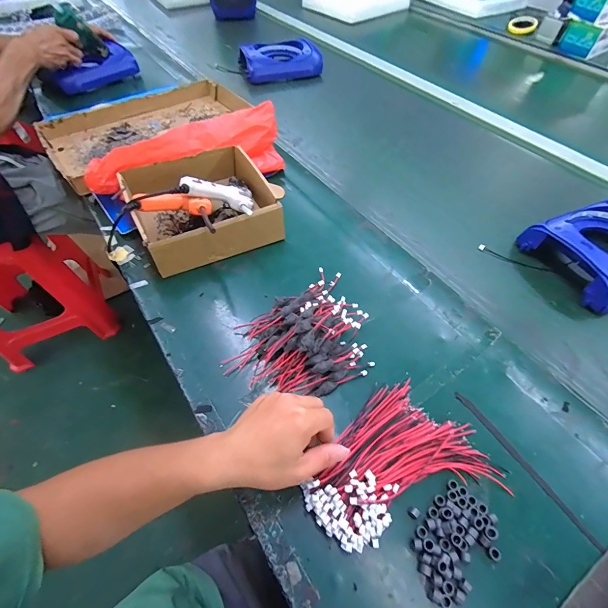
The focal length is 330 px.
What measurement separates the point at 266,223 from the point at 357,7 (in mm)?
1239

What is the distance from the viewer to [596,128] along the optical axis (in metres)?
0.937

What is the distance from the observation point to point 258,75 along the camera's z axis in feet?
2.868

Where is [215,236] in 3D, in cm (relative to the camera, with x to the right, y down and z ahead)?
(-13.0, -9.9, 48.1)

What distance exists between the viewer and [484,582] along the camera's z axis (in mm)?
300

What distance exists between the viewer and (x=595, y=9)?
879mm

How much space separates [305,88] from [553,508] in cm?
102.6

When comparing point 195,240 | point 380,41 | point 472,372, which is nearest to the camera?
point 472,372

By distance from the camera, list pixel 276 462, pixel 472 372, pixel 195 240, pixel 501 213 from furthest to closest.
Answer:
1. pixel 501 213
2. pixel 195 240
3. pixel 472 372
4. pixel 276 462

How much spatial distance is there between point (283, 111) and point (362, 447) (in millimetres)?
783

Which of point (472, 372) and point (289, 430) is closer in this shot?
point (289, 430)

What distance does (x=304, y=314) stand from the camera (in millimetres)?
416

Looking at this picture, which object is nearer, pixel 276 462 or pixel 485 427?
pixel 276 462

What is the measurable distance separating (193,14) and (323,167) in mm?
1021

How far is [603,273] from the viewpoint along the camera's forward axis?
468mm

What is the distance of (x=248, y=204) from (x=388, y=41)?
1.235 m

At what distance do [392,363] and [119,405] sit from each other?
1.002m

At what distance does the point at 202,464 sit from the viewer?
28.0 cm

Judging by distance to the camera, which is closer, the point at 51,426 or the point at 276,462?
the point at 276,462

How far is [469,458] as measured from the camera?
355mm

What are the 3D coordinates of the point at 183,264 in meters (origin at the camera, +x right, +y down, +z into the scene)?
(-0.181, -0.059, 0.493)

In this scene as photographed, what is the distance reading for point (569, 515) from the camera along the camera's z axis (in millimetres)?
332

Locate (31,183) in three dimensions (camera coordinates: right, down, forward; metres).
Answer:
(-0.678, -0.299, 0.815)
